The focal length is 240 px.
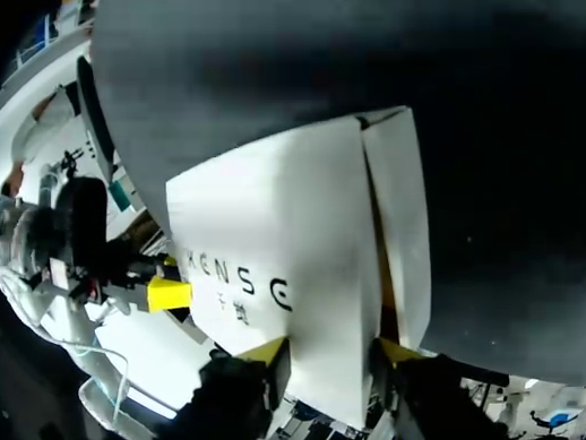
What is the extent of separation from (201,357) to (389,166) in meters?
3.939

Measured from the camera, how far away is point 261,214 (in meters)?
0.100

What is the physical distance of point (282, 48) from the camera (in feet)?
0.313

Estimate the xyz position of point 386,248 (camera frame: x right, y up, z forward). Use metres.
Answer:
(0.034, -0.010, 0.081)

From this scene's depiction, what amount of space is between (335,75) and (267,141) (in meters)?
0.043

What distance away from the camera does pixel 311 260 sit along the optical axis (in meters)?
0.084

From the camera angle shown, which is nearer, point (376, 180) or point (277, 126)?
point (376, 180)

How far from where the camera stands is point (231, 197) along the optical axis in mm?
118

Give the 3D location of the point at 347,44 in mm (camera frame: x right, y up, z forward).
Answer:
(19, 74, 77)

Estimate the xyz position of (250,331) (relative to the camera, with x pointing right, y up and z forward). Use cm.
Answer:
(-2.9, -6.9, 13.6)

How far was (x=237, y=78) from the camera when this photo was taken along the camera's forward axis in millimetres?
125

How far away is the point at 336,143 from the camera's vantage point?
2.80 inches

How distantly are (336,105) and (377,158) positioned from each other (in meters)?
0.046

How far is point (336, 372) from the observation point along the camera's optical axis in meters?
0.089

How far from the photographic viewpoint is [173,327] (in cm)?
285.0

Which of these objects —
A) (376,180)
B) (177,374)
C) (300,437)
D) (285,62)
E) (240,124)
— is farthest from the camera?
(300,437)

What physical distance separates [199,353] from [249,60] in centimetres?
388.8

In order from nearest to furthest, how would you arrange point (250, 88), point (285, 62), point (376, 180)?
point (376, 180), point (285, 62), point (250, 88)

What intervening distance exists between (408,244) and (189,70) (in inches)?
7.57

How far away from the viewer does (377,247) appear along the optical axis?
3.20 inches

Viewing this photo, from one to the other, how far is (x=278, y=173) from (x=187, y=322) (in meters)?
3.667

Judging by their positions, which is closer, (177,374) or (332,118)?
(332,118)

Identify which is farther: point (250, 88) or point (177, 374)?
point (177, 374)
